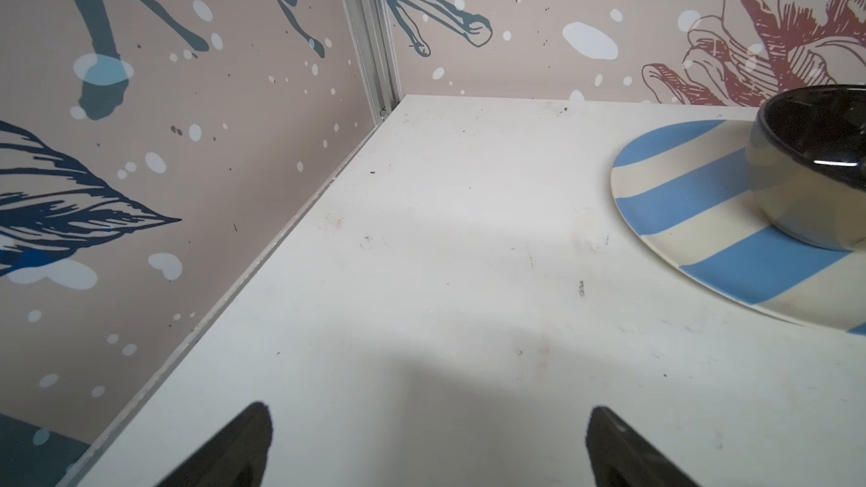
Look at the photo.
left or right of the gripper, the blue-striped plate seen at (x=697, y=215)?
right
How much does the wrist need to advance for the fingertips to be even with the blue-striped plate seen at (x=697, y=215)? I need it in metres. Number only.
0.145
